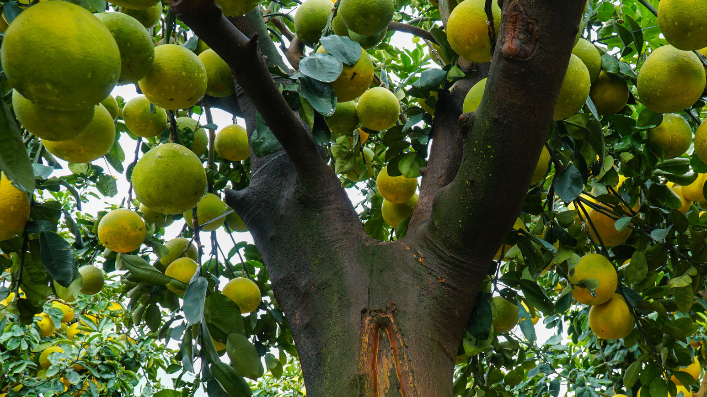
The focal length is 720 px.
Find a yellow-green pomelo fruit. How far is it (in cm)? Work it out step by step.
Location: (60, 56)
Edge pixels: (7, 31), (115, 82)
Apparent size = √((115 - 7)² + (82 - 31)²) = 119 px
Physical size ≈ 14.4 cm
Distance = focal length × physical size / apparent size = 720 × 14.4 / 119 = 87.1 cm
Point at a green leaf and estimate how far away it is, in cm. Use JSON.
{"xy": [8, 145], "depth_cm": 90.2}
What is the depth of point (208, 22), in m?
1.113
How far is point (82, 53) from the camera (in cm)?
86.8
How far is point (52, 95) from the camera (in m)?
0.870
